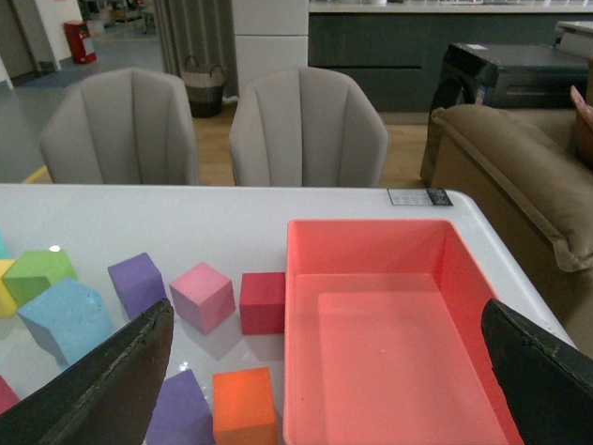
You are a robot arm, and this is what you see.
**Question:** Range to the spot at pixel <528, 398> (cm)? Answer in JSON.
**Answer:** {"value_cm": 8.2}

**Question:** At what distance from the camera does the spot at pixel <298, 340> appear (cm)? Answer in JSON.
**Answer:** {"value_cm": 50.9}

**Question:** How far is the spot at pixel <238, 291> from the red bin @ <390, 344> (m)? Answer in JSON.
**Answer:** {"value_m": 0.242}

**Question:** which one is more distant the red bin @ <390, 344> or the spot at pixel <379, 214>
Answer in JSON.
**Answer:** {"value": "spot at pixel <379, 214>"}

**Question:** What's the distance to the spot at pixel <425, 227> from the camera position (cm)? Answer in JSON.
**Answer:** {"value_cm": 57.2}

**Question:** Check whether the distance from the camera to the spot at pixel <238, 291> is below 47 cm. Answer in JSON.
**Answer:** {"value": false}

